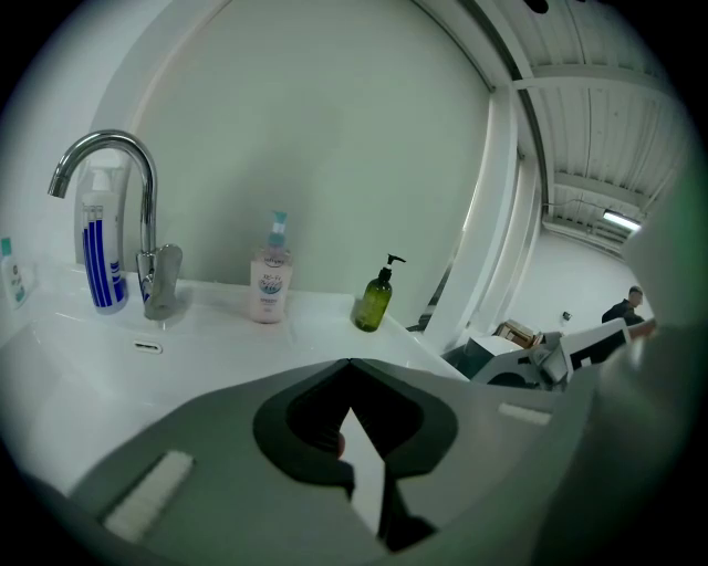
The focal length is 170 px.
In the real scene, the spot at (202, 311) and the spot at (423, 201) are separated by 88 cm, point to point.
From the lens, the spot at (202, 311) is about 24 cm away.
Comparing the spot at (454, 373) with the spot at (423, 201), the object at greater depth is the spot at (423, 201).
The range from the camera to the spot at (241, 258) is 44 cm.
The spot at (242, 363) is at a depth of 20 cm.
